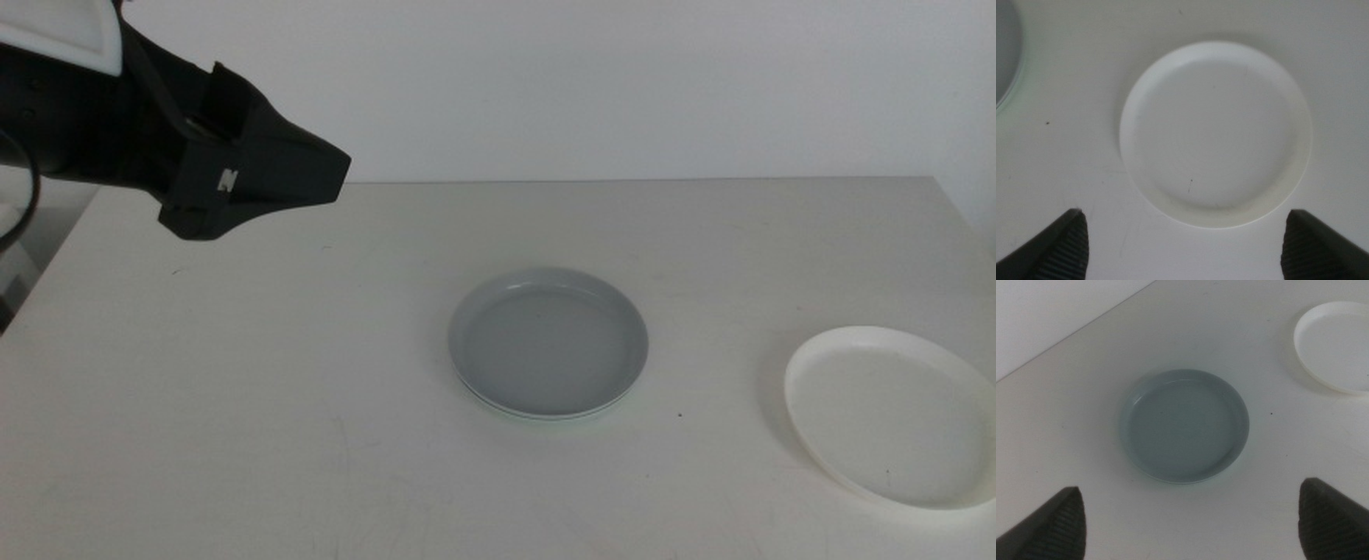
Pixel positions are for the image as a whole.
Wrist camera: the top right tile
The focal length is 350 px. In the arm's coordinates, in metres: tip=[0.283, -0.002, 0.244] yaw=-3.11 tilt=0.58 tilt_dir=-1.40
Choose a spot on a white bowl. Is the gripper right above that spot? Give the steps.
White bowl: at (1215, 144)
Where the gripper would land: (1196, 228)
Offset right in the picture ≈ 0.021 m
Offset up in the picture ≈ 0.081 m
Picture right, in the arm's axes = (cos(yaw), sin(yaw)) = (cos(-3.11), sin(-3.11)) = (-1.000, -0.032)
Picture up, in the arm's axes = (-sin(yaw), cos(yaw)) = (0.032, -1.000)
Move = offset right × picture right + offset up × picture up = 0.021 × (-1.000, -0.032) + 0.081 × (0.032, -1.000) = (-0.018, -0.082) m
Target = tip + move = (0.283, -0.002) + (-0.018, -0.082) = (0.265, -0.084) m
Distance to move = √((-0.018)² + (-0.082)²) = 0.084 m
Lined up (within 0.02 m)? 0.084 ≥ 0.02, so no
